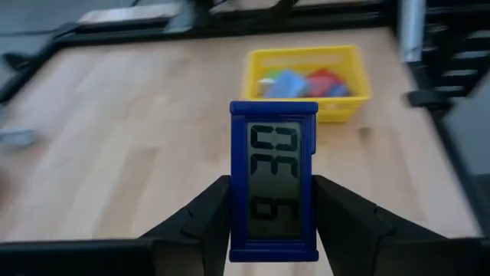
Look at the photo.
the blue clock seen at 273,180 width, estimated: 32 mm
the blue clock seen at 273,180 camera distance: 98 mm
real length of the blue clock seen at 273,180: 61 mm
